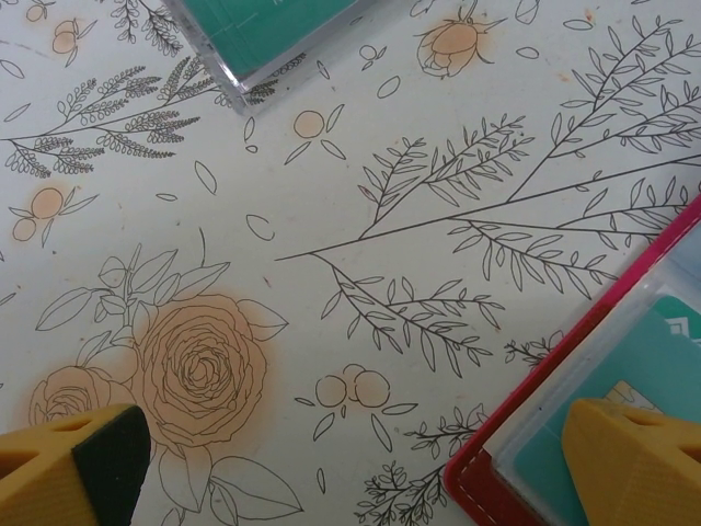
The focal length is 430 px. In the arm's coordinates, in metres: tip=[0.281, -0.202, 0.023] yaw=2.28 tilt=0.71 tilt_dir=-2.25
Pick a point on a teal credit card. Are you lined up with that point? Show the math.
Teal credit card: at (655, 362)
Where the gripper would land if lowered vertically: (364, 416)
Error right in the picture ≈ 0.066 m
Error up in the picture ≈ 0.012 m
Picture right, in the arm's axes = (cos(yaw), sin(yaw)) = (cos(2.28), sin(2.28)) = (-0.651, 0.759)
Picture up, in the arm's axes = (-sin(yaw), cos(yaw)) = (-0.759, -0.651)
Move = error right × picture right + error up × picture up = 0.066 × (-0.651, 0.759) + 0.012 × (-0.759, -0.651) = (-0.052, 0.042) m
Goal = tip + move = (0.281, -0.202) + (-0.052, 0.042) = (0.229, -0.160) m
Distance to move = √((-0.052)² + 0.042²) = 0.067 m
Lined up (within 0.02 m)? 0.067 ≥ 0.02, so no
